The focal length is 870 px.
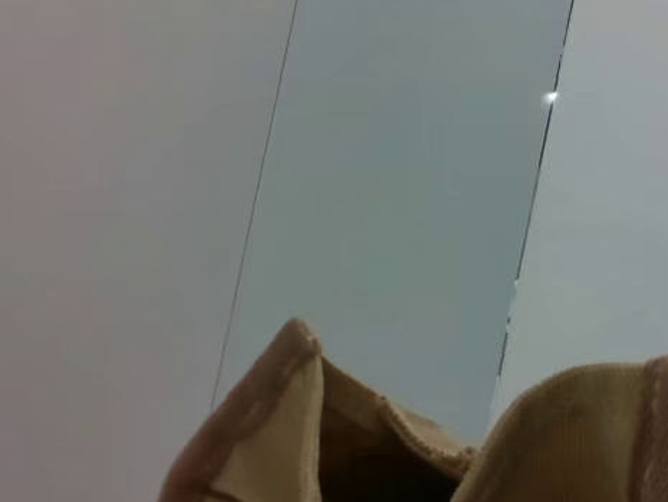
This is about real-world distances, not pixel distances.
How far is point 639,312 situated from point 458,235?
23.4 cm

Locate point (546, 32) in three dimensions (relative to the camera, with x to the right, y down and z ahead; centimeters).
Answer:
(21.5, -22.1, 88.2)

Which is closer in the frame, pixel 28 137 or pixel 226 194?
pixel 28 137

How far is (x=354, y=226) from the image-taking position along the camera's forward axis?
712 mm

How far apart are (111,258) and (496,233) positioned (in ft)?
1.54

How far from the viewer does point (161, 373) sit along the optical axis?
1.929 feet

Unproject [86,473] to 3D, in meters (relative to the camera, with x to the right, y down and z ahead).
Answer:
(-0.154, 0.140, 0.558)

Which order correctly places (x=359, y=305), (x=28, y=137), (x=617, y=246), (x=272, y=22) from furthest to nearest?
(x=617, y=246) → (x=359, y=305) → (x=272, y=22) → (x=28, y=137)

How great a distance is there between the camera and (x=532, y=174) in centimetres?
92.8

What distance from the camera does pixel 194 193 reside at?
57.6cm

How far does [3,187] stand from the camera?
0.47 m

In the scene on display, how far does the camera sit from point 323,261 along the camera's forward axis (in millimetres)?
694

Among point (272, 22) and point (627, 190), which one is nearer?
point (272, 22)

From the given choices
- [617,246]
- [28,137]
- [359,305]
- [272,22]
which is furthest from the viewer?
[617,246]

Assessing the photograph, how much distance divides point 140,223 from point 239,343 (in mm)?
136

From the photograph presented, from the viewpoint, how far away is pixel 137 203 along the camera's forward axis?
1.776 feet

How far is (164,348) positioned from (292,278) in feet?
0.41

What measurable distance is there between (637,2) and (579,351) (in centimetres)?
37.1

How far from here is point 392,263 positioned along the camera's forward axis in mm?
767

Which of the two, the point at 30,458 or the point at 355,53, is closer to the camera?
the point at 30,458

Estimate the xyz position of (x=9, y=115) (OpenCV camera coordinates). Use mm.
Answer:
(-168, -70, 461)

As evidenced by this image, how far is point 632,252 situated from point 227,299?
1.618ft

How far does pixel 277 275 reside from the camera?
2.152 ft
